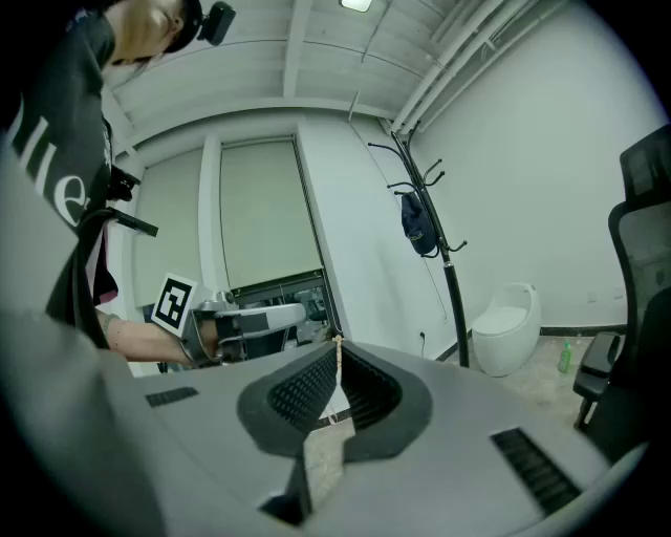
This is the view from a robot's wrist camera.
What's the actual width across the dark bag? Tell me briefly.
The real-world width of the dark bag is close to 119 mm.
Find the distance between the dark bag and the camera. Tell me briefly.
The z-distance from the camera to the dark bag is 652 mm.
